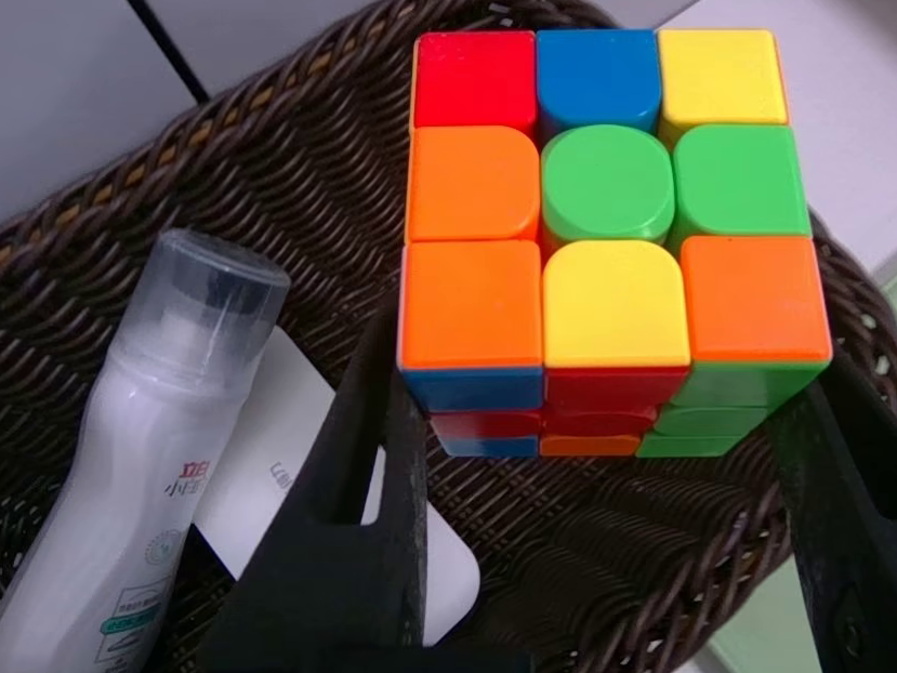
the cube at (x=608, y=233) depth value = 0.098 m.
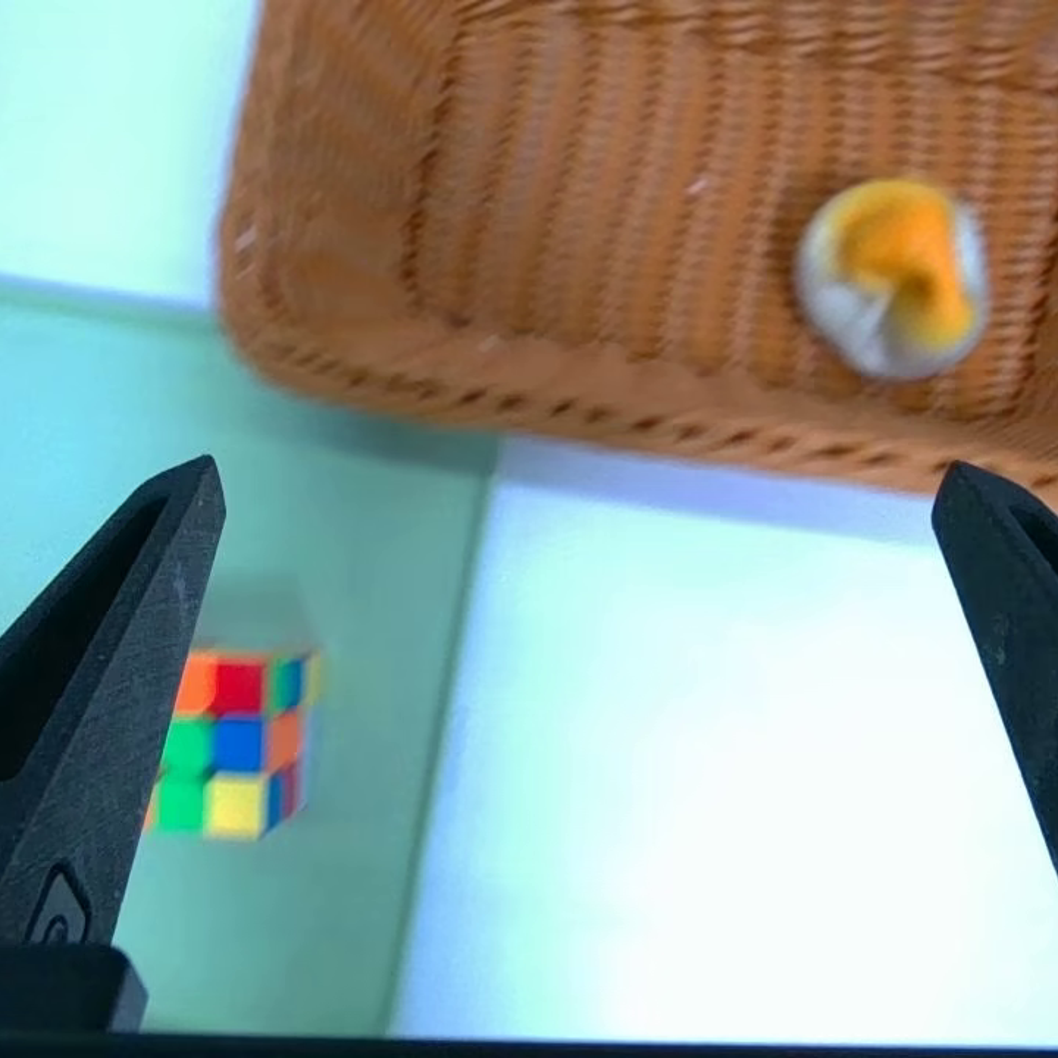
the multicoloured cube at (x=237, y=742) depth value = 0.296 m.
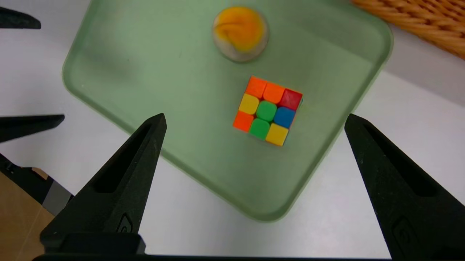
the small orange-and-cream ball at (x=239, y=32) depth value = 0.255 m.
